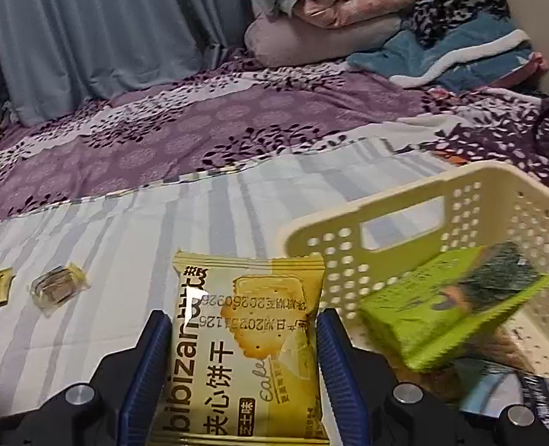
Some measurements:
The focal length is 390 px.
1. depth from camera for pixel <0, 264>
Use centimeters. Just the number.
50.1
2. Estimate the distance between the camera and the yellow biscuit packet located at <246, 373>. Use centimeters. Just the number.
10.6
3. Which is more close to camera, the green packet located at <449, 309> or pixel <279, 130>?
green packet located at <449, 309>
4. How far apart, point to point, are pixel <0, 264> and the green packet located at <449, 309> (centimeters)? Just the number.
60.8
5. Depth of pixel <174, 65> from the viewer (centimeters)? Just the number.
144.0
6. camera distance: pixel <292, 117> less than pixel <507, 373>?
Nope
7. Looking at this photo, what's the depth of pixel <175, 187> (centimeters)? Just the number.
73.6
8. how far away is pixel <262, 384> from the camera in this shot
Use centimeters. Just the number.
10.4
